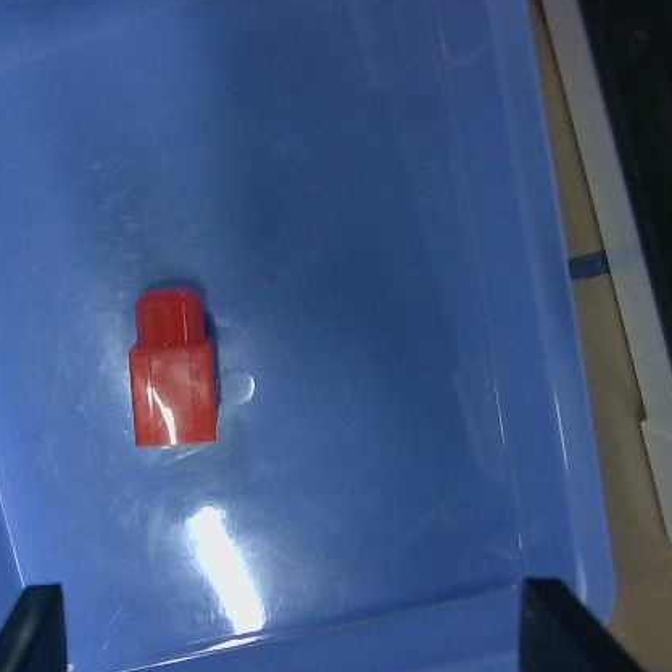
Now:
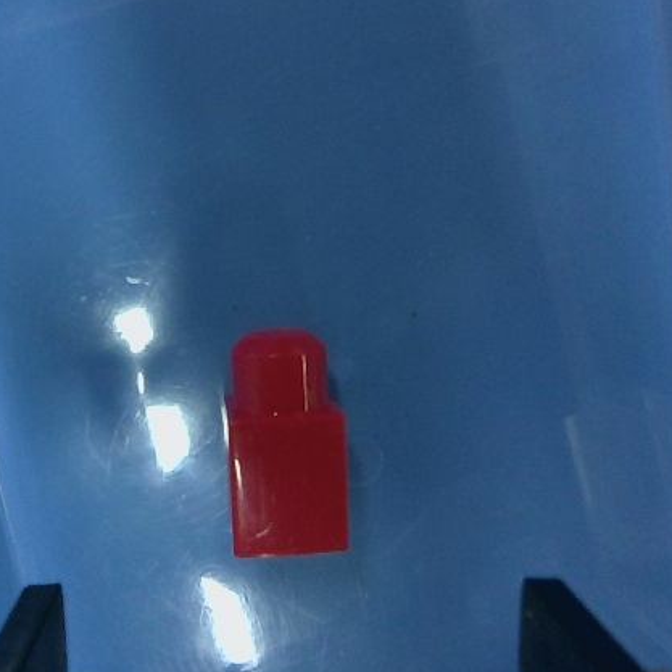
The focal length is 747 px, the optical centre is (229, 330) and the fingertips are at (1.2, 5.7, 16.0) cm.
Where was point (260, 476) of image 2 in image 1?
[150, 388]
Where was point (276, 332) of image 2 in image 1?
[165, 289]
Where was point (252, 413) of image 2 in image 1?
[146, 345]
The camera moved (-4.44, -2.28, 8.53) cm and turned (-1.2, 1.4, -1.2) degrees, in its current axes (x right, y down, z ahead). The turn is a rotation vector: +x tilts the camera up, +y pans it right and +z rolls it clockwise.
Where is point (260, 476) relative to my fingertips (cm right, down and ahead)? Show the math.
Match in image 1: (150, 388)
Lens distortion: small
With the camera's turn undone = (150, 388) rotated by (1.2, -1.4, 1.2) degrees = (131, 371)
Disparity in x = 131 - 260 = -129 px
Pixels from centre = 131 - 229 = -98 px
Depth = (focal length · move right - pixels from centre · move ahead) / disparity = (747 · (-4.44) - (-98) · 8.53) / (-129) = (-3316.68 - (-835.94)) / (-129) = -2480.74 / (-129) = 19.2 cm
Right of the camera = (x - centre x) · depth / focal length = (260 - 229) · 19.2 / 747 = 0.8 cm
Down from the camera = (y - centre y) · depth / focal length = (476 - 330) · 19.2 / 747 = 3.8 cm
Offset = (right, down, depth) - fingertips = (0.8, 3.8, 19.2) - (1.2, 5.7, 16.0) = (-0.4, -1.9, 3.2) cm
Between the fingers? no
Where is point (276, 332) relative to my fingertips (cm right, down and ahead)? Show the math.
Match in image 1: (165, 289)
Lens distortion: small
With the camera's turn undone = (165, 289) rotated by (1.2, -1.4, 1.2) degrees = (148, 272)
Disparity in x = 148 - 276 = -128 px
Pixels from centre = 148 - 229 = -81 px
Depth = (focal length · move right - pixels from centre · move ahead) / disparity = (747 · (-4.44) - (-81) · 8.53) / (-128) = (-3316.68 - (-690.93)) / (-128) = -2625.75 / (-128) = 20.5 cm
Right of the camera = (x - centre x) · depth / focal length = (276 - 229) · 20.5 / 747 = 1.3 cm
Down from the camera = (y - centre y) · depth / focal length = (332 - 330) · 20.5 / 747 = 0.1 cm
Offset = (right, down, depth) - fingertips = (1.3, 0.1, 20.5) - (1.2, 5.7, 16.0) = (0.1, -5.6, 4.5) cm
Between the fingers? no
